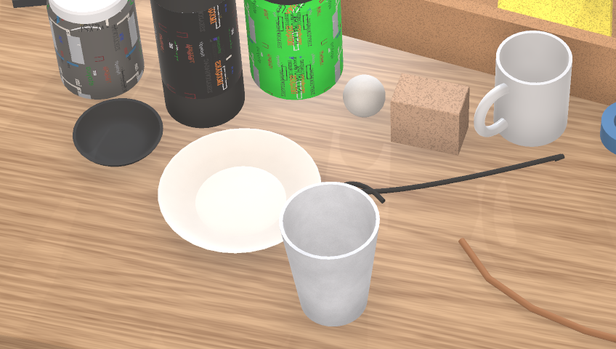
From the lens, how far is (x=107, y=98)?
1.84 m

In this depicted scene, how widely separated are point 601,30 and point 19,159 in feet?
1.83

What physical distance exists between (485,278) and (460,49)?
0.26 meters

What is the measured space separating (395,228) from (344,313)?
0.12 meters

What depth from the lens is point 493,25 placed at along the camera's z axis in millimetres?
1795

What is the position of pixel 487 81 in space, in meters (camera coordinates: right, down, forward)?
(0.170, -0.088, 1.838)

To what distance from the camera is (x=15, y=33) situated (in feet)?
6.26

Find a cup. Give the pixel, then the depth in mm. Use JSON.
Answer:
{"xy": [330, 233], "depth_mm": 1659}

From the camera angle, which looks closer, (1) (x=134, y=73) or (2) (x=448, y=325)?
(2) (x=448, y=325)

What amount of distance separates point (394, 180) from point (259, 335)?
0.21m

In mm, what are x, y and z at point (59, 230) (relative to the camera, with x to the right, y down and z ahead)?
(-223, 51, 1741)

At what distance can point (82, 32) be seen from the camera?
177.0 cm

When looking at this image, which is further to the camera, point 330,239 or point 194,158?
point 194,158

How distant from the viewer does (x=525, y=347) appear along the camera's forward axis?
1635mm

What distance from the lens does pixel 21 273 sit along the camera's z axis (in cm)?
171.1

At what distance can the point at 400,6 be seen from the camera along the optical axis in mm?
1826

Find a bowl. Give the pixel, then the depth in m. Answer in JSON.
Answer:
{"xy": [118, 131], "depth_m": 1.812}

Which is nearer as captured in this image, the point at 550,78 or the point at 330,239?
the point at 330,239

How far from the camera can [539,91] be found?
172.6 centimetres
